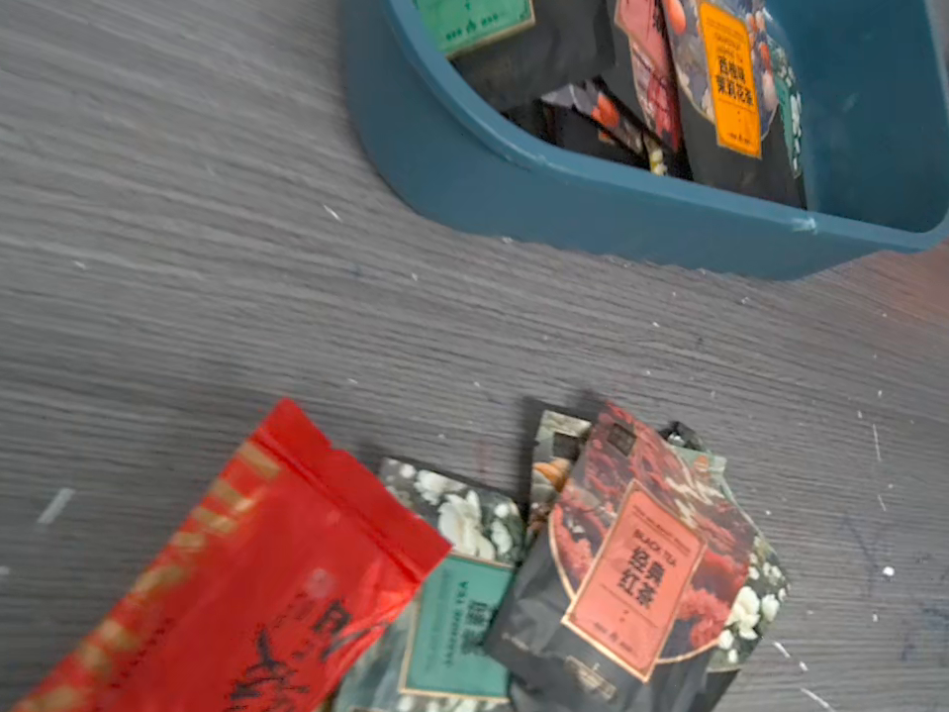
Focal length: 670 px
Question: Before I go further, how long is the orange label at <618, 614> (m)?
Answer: 0.049 m

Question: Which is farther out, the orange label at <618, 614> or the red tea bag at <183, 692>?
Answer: the orange label

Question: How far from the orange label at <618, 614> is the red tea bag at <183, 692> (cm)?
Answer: 12.6 cm

